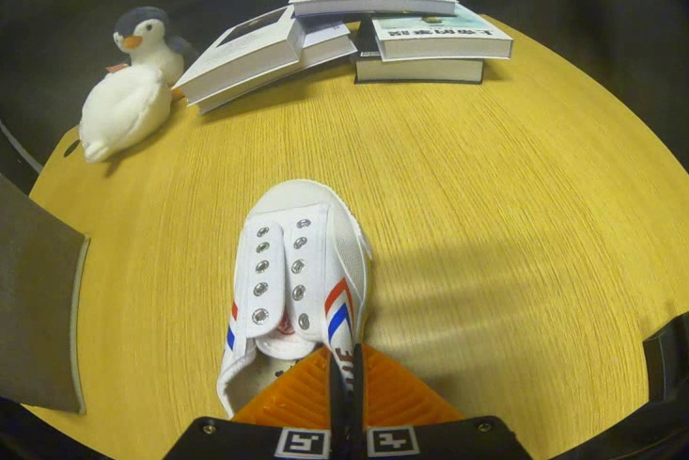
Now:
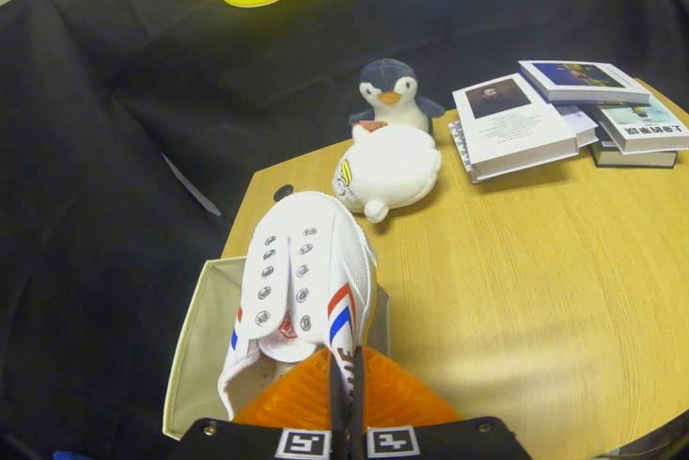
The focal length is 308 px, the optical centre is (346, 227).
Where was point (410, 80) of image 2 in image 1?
[153, 22]
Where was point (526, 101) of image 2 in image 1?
[275, 21]
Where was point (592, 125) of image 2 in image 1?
[343, 33]
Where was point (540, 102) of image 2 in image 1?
[286, 18]
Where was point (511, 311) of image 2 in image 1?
[177, 253]
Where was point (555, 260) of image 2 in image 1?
[242, 189]
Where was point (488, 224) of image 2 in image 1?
[188, 155]
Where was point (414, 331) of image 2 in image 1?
[100, 276]
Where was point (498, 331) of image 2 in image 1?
[161, 277]
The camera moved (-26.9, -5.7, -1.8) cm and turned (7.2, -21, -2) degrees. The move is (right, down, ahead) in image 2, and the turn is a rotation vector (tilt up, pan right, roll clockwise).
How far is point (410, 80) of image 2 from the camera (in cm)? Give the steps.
Same point in image 1: (153, 22)
Lens distortion: too large to triangulate
Estimated depth ~ 46.9 cm
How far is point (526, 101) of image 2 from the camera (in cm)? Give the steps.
Same point in image 1: (275, 21)
Lens distortion: too large to triangulate
Estimated depth ~ 43.6 cm
